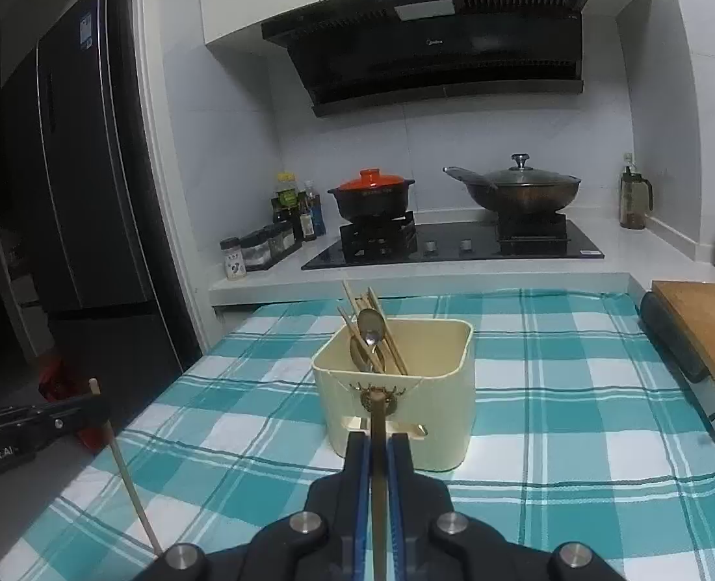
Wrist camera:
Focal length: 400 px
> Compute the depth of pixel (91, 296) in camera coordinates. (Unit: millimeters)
1155mm.
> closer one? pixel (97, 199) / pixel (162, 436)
Pixel (162, 436).
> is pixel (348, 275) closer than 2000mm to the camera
Yes.
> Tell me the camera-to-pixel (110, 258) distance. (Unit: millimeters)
1052mm.
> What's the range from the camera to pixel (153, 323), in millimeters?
1064mm.
